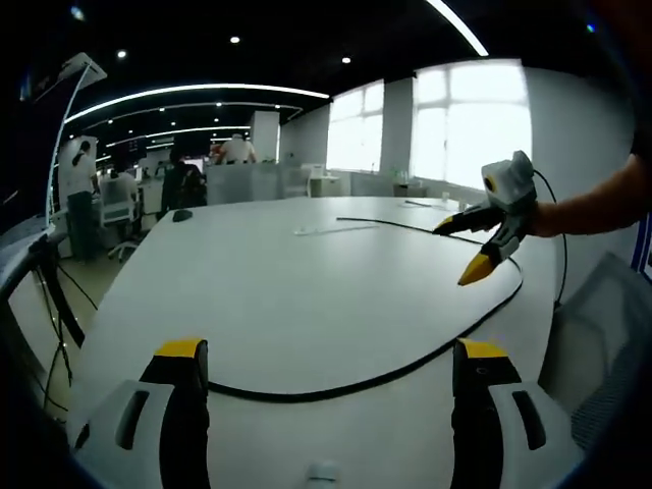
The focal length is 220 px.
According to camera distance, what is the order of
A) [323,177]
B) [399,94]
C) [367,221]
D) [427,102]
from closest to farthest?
[367,221]
[427,102]
[399,94]
[323,177]

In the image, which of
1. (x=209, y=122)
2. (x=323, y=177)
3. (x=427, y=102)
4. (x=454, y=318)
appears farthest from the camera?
(x=209, y=122)

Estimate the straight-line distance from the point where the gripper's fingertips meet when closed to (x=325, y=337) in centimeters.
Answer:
12.0

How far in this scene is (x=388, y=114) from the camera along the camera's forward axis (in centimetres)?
295.7

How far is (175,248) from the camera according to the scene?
433mm

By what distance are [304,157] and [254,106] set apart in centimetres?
224.1

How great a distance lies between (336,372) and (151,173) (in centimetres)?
737.8

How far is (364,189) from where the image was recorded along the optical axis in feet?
7.67

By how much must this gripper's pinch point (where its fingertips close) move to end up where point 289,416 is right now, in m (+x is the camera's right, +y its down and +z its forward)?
(-0.036, 0.079, 0.017)

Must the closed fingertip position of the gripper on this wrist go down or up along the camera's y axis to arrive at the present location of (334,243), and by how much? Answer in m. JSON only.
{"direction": "up", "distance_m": 0.064}

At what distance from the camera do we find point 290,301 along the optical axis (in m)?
0.29

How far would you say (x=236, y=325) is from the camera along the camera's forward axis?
23.1 centimetres

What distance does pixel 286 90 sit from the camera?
3.85 m

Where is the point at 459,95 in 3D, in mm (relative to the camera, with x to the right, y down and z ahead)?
(1673, -1941, 1880)

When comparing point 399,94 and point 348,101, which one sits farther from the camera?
point 348,101

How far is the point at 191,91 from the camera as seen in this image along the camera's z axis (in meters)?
3.17

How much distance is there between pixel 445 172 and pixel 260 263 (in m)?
2.80

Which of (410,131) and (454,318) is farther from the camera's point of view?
(410,131)

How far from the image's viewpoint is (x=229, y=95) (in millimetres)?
3944

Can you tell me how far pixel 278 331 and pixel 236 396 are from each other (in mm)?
97

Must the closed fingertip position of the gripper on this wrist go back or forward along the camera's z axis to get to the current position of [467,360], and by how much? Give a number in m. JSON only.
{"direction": "back", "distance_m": 0.040}

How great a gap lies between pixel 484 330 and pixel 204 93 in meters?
5.85

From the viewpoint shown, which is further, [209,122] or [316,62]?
[209,122]

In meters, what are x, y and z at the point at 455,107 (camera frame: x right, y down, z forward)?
(1.625, -1.789, 1.999)

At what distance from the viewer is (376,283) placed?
0.35 metres

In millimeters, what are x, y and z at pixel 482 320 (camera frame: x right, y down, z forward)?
(223, 108, 243)

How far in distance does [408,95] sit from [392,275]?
336.0 cm
